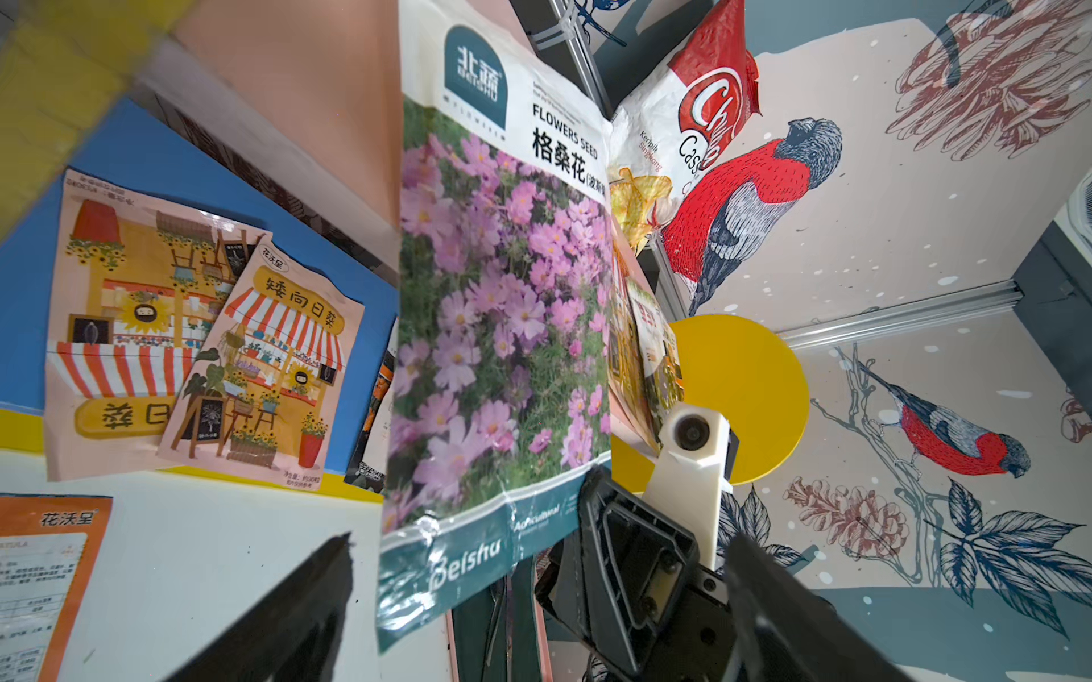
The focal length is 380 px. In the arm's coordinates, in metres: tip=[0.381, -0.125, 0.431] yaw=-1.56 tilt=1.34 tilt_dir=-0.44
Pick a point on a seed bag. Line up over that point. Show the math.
Seed bag: pixel (498, 420)
Where the gripper would land: (451, 556)
Gap right in the picture ~ -0.001 m
Gap up in the picture ~ 0.035 m
Picture right, in the arm's axes = (cos(yaw), sin(yaw)) = (cos(-1.56), sin(-1.56)) = (0.011, -1.000)
Picture up, in the arm's axes = (-sin(yaw), cos(yaw)) = (1.000, 0.011)
Move = gap right * picture right + gap up * picture up = -0.001 * (0.011, -1.000) + 0.035 * (1.000, 0.011) = (0.035, 0.001) m
New position = tip + move = (0.381, -0.125) + (0.035, 0.001) = (0.416, -0.124) m
Distance to move = sqrt(0.035**2 + 0.001**2) = 0.035 m
Lined up before the move (within 0.02 m)? 0.035 >= 0.02, so no
